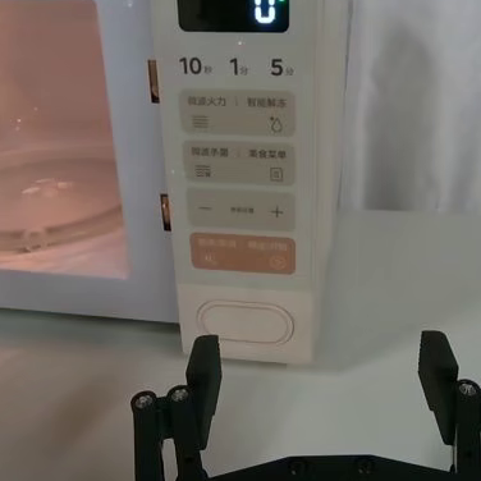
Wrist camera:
What's the end-to-end length of the wide oval cream button (inches)? 2.2
